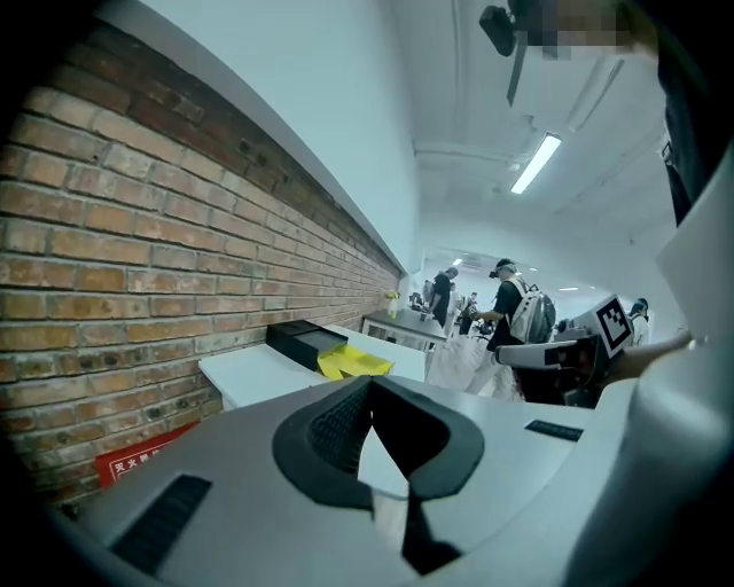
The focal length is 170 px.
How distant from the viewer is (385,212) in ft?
4.067

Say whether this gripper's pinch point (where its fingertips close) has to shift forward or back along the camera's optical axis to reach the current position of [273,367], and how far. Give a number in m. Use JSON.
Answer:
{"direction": "forward", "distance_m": 0.358}

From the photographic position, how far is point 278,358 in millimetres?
527

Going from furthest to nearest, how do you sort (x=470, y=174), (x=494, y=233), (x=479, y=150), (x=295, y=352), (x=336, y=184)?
1. (x=494, y=233)
2. (x=470, y=174)
3. (x=479, y=150)
4. (x=336, y=184)
5. (x=295, y=352)

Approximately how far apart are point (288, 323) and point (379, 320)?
1071 mm

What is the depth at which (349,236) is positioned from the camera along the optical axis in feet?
3.549

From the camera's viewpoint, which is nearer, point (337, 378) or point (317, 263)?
point (337, 378)

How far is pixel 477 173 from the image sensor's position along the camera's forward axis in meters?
2.057

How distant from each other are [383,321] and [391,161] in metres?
1.367

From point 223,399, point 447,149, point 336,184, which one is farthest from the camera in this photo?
point 447,149

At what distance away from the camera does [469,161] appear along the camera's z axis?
1.625 metres

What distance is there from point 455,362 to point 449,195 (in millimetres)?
3389

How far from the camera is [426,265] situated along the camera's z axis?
3938 mm

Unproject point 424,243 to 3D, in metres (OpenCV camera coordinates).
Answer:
(1.135, -0.992, 3.274)

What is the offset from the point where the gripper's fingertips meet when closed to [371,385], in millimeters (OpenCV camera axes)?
(-6, 2, -14)

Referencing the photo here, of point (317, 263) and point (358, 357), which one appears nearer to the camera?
point (358, 357)

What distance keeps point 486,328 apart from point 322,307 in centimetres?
594.1

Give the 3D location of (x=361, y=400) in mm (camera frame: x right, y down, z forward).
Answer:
(-3, 60, 88)

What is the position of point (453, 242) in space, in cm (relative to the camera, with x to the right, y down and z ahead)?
(165.7, -98.7, 307.6)

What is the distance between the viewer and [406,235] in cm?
217.3

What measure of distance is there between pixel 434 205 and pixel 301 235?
10.770 feet

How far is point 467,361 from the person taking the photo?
330.8 centimetres

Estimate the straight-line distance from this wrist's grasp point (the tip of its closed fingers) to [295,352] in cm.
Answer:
51.6

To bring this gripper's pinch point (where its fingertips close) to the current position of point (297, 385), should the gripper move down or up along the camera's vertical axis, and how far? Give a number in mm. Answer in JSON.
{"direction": "down", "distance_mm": 197}

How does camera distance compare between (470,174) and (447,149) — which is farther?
(470,174)

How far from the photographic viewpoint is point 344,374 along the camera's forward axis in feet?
1.533

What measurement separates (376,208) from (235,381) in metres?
1.114
